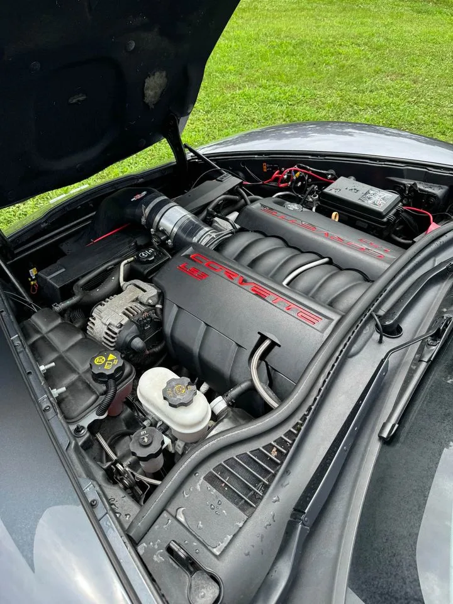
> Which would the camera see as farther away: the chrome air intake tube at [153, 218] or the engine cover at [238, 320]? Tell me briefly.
I think the chrome air intake tube.
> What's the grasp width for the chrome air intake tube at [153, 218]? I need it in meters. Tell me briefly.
About 0.11 m.
